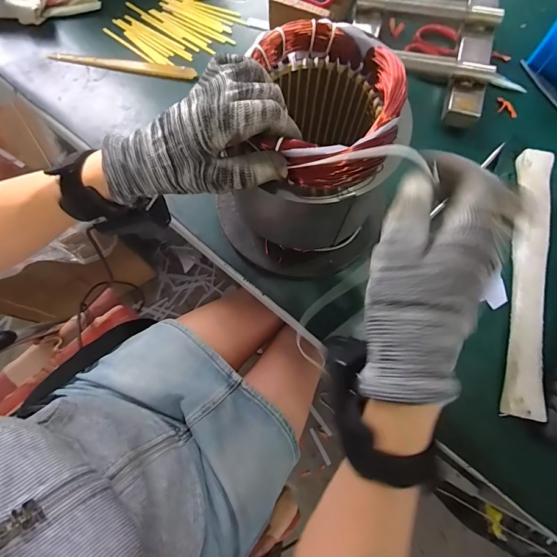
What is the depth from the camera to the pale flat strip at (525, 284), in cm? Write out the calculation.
Opposite edges: (531, 148), (522, 418)
Physical span parallel to the image plane: about 28.6 cm
Apparent span = sqrt((531 - 522)^2 + (418 - 148)^2) = 270 px
Focal length: about 350 px
Distance = focal length * physical span / apparent span = 350 * 28.6 / 270 = 37.1 cm
